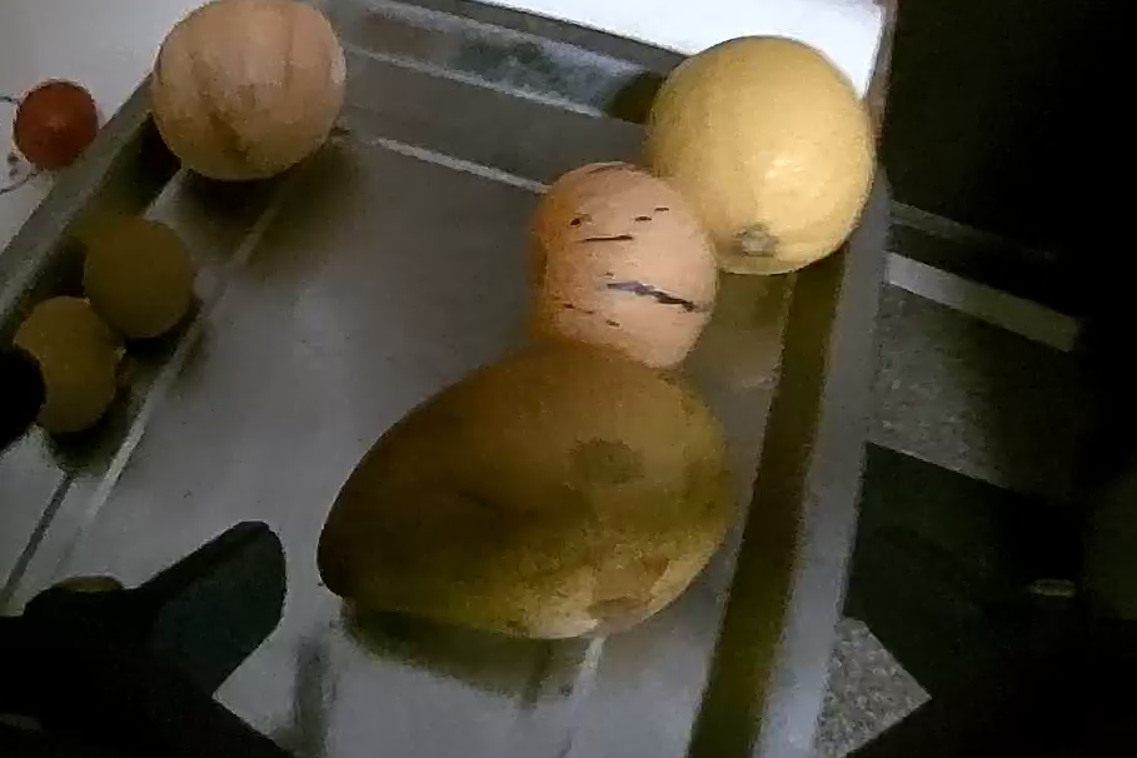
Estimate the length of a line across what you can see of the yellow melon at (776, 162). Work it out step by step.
Physical span ≈ 5.7 cm
Edges: (698, 54), (839, 248)
Span in the image = √((839 - 698)² + (248 - 54)²) = 240 px
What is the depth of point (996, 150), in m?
0.95
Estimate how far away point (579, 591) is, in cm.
14.2
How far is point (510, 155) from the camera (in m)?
0.25
